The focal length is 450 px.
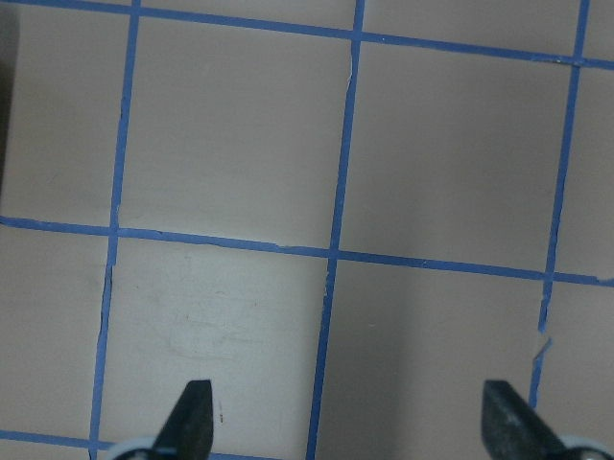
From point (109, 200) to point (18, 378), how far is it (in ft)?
0.737

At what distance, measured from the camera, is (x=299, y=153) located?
475 mm

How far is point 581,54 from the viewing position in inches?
18.42

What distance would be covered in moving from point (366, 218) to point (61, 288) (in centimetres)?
33.9

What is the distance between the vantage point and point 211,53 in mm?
464

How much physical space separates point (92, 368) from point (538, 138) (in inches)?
21.37

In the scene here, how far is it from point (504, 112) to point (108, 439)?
56.0 cm

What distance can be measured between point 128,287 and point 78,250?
6.6cm

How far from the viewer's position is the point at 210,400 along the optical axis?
0.438ft

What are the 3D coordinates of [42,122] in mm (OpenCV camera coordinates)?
(-284, -111, 467)

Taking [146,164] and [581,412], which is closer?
[146,164]

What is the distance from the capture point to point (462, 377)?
19.80 inches

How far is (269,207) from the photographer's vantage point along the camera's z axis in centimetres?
48.1

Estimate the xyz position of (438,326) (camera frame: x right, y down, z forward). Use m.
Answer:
(0.137, 0.108, 0.496)

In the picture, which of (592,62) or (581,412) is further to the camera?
(581,412)

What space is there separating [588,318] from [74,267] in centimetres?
56.8

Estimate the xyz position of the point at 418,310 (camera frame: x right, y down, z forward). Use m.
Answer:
(0.114, 0.090, 0.493)

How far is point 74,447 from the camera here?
19.25 inches

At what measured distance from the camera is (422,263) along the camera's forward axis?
1.602ft

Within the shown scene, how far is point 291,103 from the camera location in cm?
47.0
